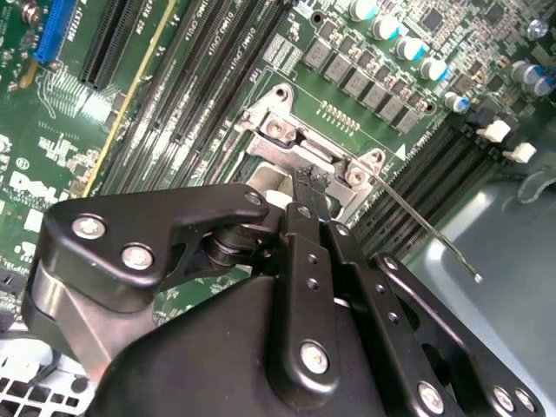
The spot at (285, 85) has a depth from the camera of 14.6 cm.
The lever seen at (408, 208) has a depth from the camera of 14.1 cm.
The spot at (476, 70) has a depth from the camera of 15.1 cm.
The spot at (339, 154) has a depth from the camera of 15.6 cm.
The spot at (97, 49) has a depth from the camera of 12.5 cm.
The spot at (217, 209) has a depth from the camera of 10.1 cm.
